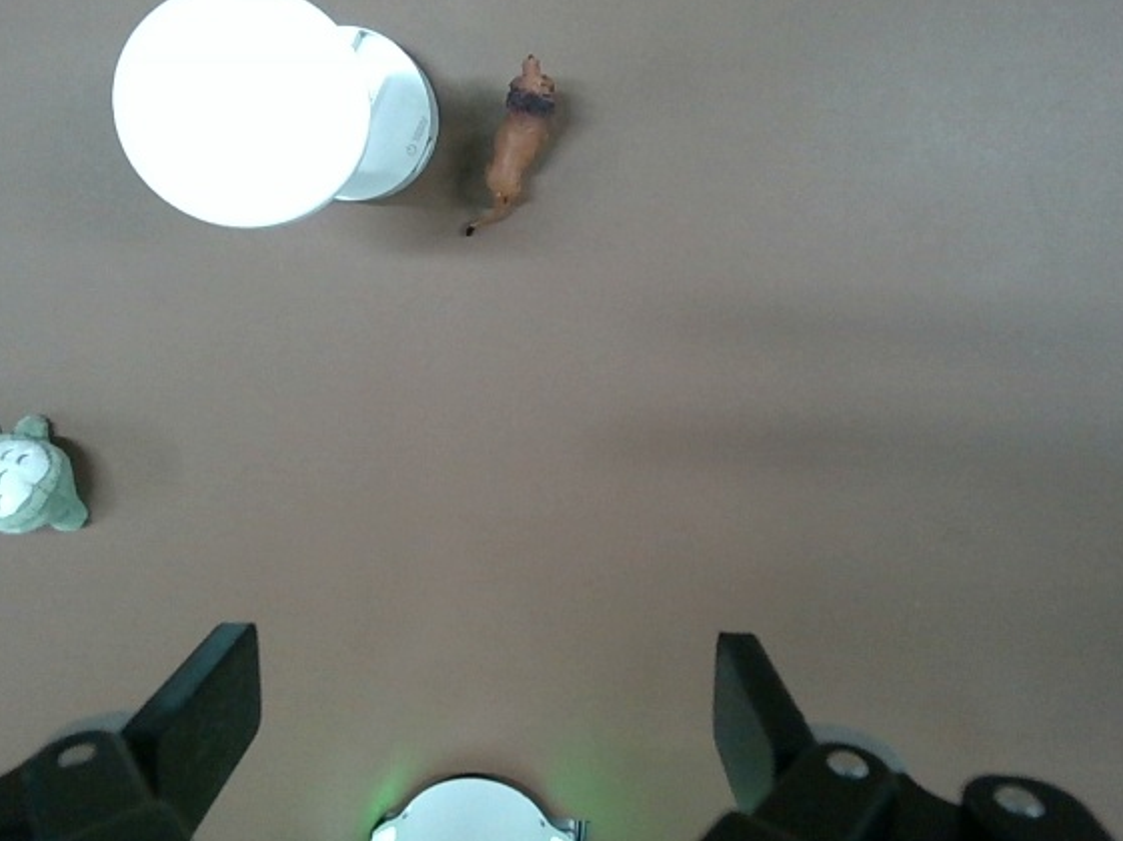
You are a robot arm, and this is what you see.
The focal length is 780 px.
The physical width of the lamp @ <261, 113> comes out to 110 millimetres.
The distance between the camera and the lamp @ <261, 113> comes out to 360 millimetres.
